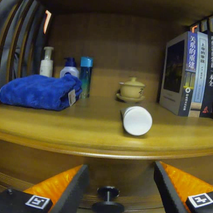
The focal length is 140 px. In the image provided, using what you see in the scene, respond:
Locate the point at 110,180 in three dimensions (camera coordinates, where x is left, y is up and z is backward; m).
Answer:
(-0.003, -0.104, -0.155)

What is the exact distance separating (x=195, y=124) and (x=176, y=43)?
0.285 m

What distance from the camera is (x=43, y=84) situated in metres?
0.303

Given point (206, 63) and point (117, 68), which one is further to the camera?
point (117, 68)

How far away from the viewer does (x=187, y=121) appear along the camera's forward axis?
27.6 centimetres

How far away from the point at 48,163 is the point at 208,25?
1.919 feet

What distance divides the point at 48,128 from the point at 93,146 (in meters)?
0.078

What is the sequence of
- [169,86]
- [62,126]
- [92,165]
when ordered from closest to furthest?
[92,165], [62,126], [169,86]

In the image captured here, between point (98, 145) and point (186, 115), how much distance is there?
274 mm

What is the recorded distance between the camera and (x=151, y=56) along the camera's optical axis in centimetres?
49.6

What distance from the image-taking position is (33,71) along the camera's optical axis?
46.0 centimetres

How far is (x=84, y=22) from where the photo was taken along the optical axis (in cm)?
47.6

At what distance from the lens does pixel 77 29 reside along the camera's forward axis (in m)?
0.487

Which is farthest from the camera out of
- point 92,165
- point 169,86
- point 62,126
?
point 169,86

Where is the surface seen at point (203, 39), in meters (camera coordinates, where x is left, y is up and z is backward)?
(-0.248, 0.208, -0.272)

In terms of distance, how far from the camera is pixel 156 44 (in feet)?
1.580

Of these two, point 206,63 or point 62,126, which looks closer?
point 62,126

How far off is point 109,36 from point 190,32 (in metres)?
0.309

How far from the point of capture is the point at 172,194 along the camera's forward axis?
0.265 ft

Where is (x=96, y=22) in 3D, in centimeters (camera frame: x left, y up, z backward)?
(4.9, 37.9, -47.5)

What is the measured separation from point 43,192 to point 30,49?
1.638 ft

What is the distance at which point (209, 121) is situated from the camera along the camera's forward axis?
280 mm
